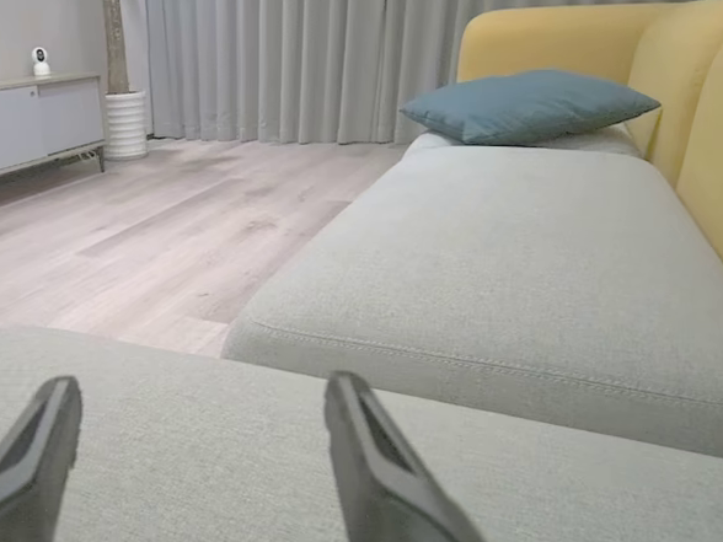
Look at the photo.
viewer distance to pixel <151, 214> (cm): 233.5
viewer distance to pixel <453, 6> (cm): 361.6
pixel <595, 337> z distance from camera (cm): 65.5
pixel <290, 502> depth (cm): 34.4
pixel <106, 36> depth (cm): 337.7
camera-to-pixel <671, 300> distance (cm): 74.2
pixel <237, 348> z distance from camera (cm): 70.0
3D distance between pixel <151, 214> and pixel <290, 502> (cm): 217.0
